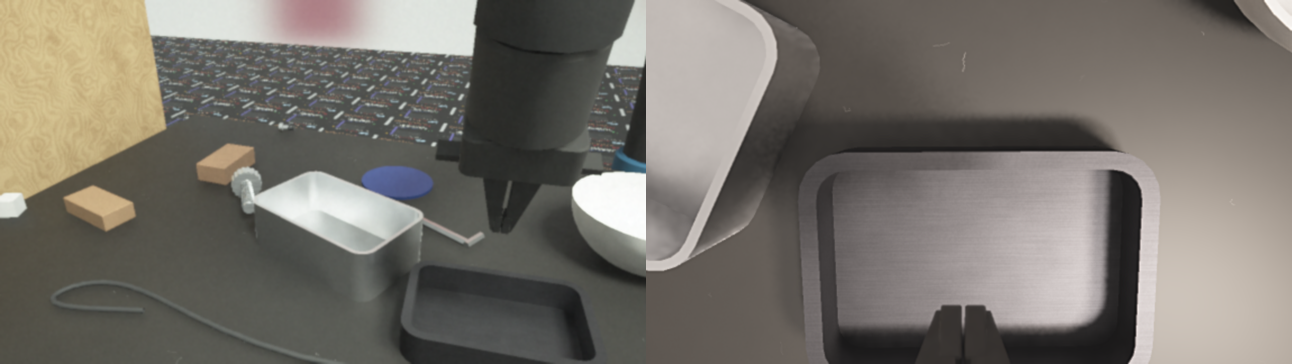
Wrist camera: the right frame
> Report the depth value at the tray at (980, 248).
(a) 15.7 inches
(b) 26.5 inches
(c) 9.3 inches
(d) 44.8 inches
(c)
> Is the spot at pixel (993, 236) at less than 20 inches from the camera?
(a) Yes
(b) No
(a)
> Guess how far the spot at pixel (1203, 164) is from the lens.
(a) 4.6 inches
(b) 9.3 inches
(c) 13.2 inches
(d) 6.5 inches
(b)
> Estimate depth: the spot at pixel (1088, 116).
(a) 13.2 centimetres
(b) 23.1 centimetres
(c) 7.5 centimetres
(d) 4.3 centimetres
(b)
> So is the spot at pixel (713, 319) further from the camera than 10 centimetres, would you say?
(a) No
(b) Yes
(b)
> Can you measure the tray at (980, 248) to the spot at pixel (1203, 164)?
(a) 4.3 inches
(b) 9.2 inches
(a)
